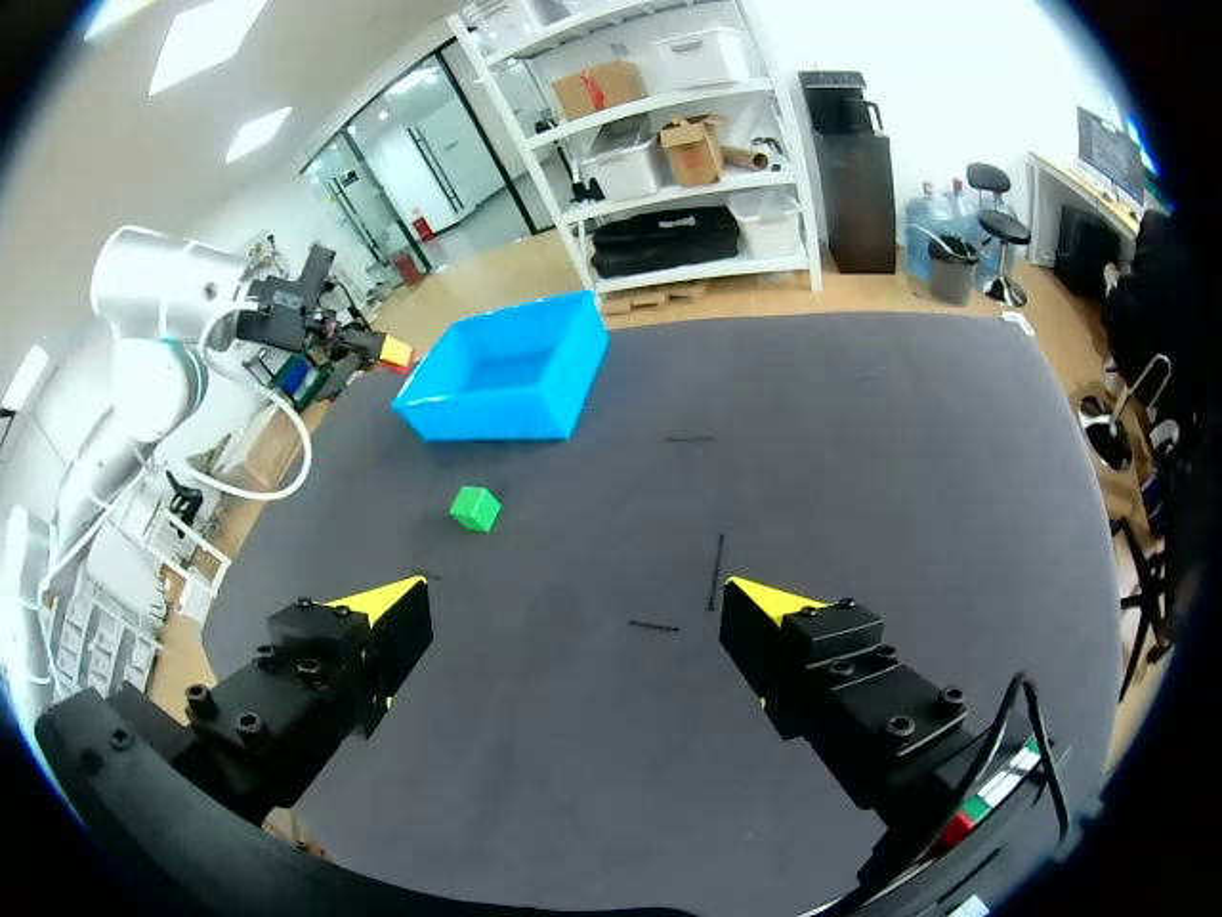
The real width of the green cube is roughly 1.8 in.
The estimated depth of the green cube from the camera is 13.7 in.
